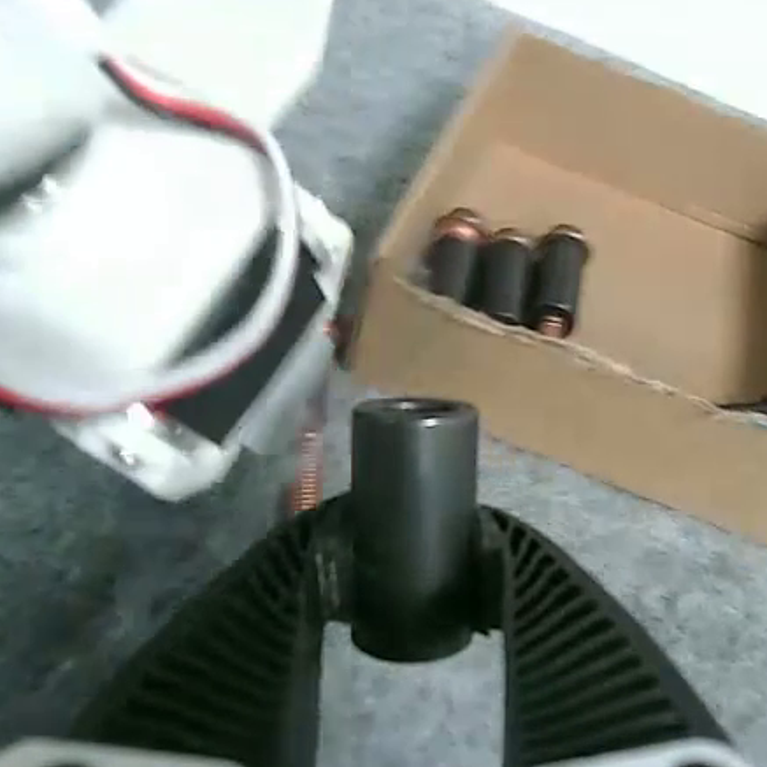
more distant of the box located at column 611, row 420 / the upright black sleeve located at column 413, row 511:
the box
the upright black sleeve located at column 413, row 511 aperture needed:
1.9 centimetres
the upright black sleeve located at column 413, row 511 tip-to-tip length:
3.7 centimetres
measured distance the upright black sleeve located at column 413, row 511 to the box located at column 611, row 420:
12.5 centimetres
